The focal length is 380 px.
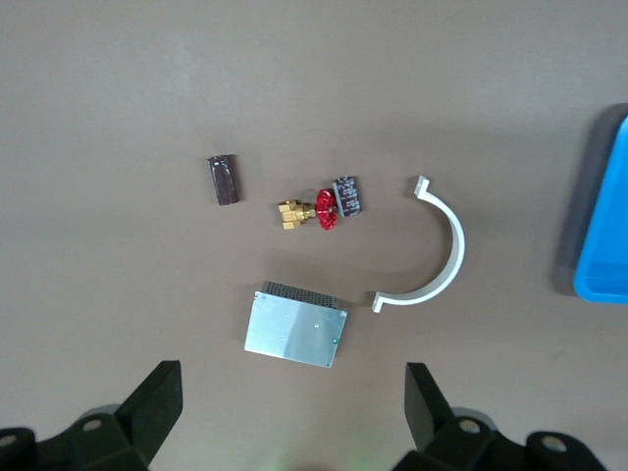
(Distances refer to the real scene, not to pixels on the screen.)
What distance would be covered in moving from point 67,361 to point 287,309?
38.7 cm

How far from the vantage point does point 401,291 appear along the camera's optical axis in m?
0.56

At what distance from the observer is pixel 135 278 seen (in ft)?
1.84

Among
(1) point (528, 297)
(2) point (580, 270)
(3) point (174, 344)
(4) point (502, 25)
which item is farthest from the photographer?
(3) point (174, 344)

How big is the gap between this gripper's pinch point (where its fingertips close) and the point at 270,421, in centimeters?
53.9

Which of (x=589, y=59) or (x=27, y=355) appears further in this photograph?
(x=27, y=355)

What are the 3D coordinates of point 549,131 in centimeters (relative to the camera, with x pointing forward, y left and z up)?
(48.0, -29.7, 13.7)

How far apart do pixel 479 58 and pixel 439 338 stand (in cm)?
39.0

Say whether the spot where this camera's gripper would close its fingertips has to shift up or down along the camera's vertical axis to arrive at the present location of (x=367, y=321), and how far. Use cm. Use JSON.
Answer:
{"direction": "down", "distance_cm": 6.1}

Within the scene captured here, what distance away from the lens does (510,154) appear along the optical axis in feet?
1.61

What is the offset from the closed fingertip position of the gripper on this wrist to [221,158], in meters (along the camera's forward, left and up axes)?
(0.316, 0.111, 0.165)

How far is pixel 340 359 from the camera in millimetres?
597

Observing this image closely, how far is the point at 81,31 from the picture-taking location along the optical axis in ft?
1.50

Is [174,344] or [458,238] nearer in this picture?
[458,238]

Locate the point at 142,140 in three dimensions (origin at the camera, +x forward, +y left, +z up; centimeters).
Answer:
(49.6, 22.8, 13.0)

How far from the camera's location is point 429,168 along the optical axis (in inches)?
19.64

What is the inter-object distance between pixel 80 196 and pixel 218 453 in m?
0.48

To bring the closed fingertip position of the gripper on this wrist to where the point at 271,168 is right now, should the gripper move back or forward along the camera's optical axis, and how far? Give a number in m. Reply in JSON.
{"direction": "forward", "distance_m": 0.340}

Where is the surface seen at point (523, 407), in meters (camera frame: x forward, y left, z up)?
(0.620, -0.339, -0.276)

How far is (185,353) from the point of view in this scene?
601mm

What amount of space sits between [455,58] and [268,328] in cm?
42.5

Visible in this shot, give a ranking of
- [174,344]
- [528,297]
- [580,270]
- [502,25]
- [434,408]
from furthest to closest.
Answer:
[174,344], [528,297], [580,270], [502,25], [434,408]

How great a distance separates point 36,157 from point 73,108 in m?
0.09

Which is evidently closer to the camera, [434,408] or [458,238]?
[434,408]

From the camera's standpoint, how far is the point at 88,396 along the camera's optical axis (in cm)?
63.2

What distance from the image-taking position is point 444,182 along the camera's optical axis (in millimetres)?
504

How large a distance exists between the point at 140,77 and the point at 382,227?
36.5 centimetres
